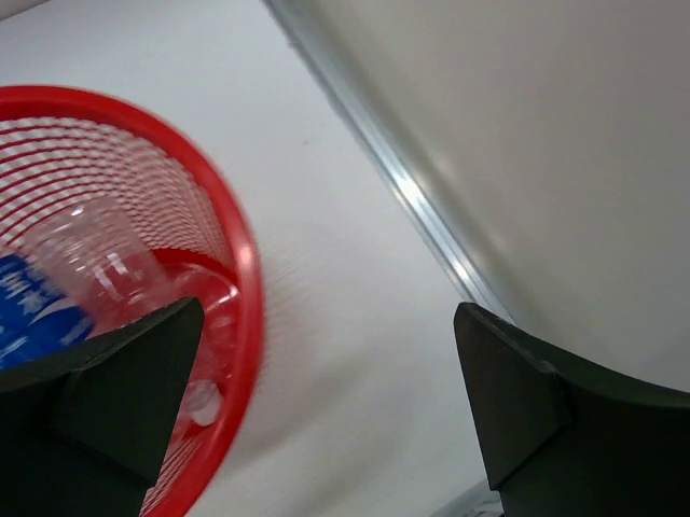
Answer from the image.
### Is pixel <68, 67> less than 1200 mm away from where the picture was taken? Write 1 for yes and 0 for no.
1

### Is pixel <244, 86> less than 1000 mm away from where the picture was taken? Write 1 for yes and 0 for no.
1

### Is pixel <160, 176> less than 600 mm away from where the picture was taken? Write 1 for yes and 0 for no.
1

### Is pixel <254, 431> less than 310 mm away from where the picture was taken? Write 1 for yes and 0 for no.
0

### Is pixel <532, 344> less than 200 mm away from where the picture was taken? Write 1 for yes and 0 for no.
1

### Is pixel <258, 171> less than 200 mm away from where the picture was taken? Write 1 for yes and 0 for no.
0

